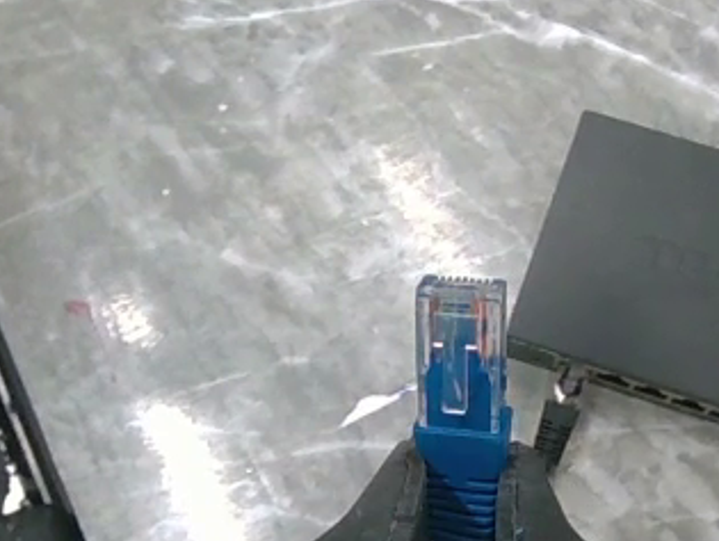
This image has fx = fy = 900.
Query: In three-dimensional space, how far apart are the spot at [512, 33] and the spot at [186, 247]?
Result: The distance separating the spot at [512, 33] and the spot at [186, 247] is roughly 16.8 cm.
Query: Along the viewing direction, how far away is the spot at [186, 247]?
Result: The camera is separated from the spot at [186, 247] by 38.3 cm.
Query: How far off is the spot at [569, 428] from whoever took this picture?
Result: The photo places the spot at [569, 428] at a depth of 31.7 cm.
Query: Find the depth of the spot at [233, 338].
Result: From the look of it, the spot at [233, 338] is 36.5 cm from the camera.
Query: When you look at this photo, can you tell me which of the two, the spot at [512, 33] or the spot at [384, 450], is positioned farther away from the camera that took it?
Result: Comparing the spot at [384, 450] and the spot at [512, 33], the more distant object is the spot at [512, 33].
Query: What's the distance from my viewpoint to the spot at [87, 485]?
Result: In camera coordinates, the spot at [87, 485] has a depth of 35.1 cm.
Query: please estimate depth for the spot at [270, 195]
Result: From the lens, the spot at [270, 195] is about 38.6 cm away.
